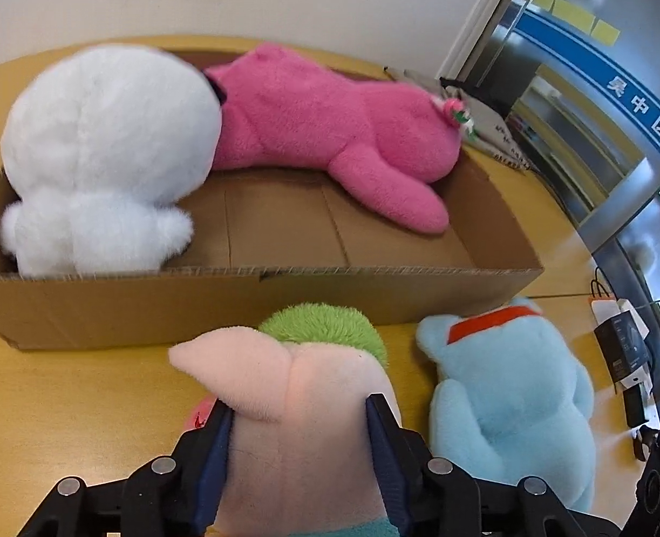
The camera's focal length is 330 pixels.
**Along the viewing direction, how far away is the spot at pixel (489, 142)? Use a full sentence.**
The camera is separated from the spot at pixel (489, 142) by 66.7 cm.

**Depth reading at the spot at pixel (528, 281)? Use a full sentence.**
The distance between the lens and the spot at pixel (528, 281) is 27.3 cm.

**what is distance of the spot at pixel (407, 129) to the camera
Use a full sentence.**
The image puts the spot at pixel (407, 129) at a depth of 31.2 cm.

**the depth at the spot at pixel (225, 444)? Use a full sentence.**
In camera coordinates, the spot at pixel (225, 444) has a depth of 8.8 cm.

**depth of the spot at pixel (437, 286)
Use a full sentence.**
From the lens, the spot at pixel (437, 286) is about 22.4 cm away.

**Report the point-to-point distance between the spot at pixel (225, 444) and the spot at pixel (489, 142). Use a full sentence.**
The estimated distance from the spot at pixel (489, 142) to the spot at pixel (225, 444) is 78.7 cm.

**For this image, determine the depth of the spot at pixel (93, 386). Use a full sentence.**
Seen from the camera, the spot at pixel (93, 386) lies at a depth of 15.9 cm.

**What's the range from the camera to the spot at pixel (552, 437)? Use a full sentence.**
The z-distance from the camera to the spot at pixel (552, 437) is 15.9 cm.

